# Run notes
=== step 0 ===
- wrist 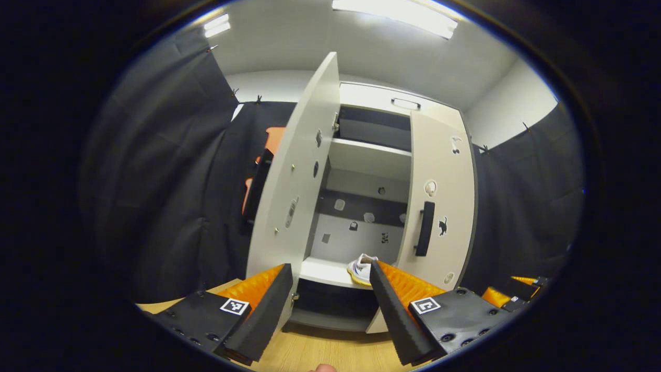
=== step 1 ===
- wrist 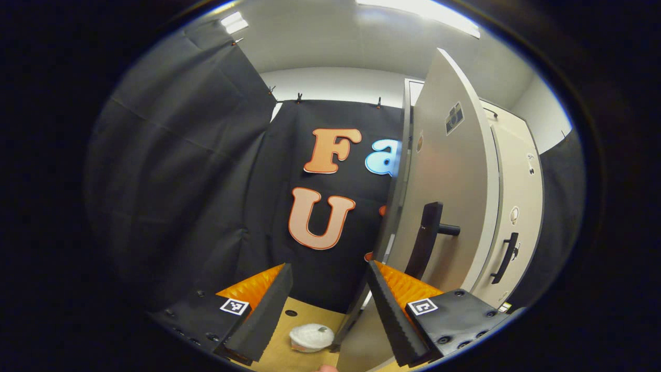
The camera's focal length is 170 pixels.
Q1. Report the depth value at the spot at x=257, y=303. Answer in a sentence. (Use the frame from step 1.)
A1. The estimated depth of the spot at x=257, y=303 from the camera is 6.5 centimetres.

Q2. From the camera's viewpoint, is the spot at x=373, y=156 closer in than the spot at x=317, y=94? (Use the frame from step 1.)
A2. yep

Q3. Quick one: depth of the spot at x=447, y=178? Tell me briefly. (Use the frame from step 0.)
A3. The depth of the spot at x=447, y=178 is 39.7 centimetres.

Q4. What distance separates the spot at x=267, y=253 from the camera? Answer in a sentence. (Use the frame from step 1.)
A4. Relative to the camera, the spot at x=267, y=253 sits at a depth of 86.4 centimetres.

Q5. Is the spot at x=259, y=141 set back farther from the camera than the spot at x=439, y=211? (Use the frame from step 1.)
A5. yep

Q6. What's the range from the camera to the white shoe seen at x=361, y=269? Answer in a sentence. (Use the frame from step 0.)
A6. Relative to the camera, the white shoe seen at x=361, y=269 sits at a depth of 38.9 centimetres.

